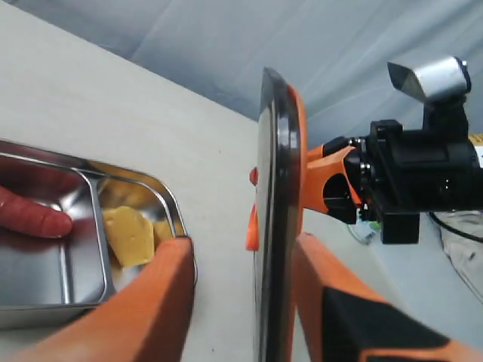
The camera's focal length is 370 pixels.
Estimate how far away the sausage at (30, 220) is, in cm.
32.2
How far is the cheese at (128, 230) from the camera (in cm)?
38.8
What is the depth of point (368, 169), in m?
0.295
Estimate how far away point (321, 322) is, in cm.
9.1
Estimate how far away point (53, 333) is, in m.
0.299
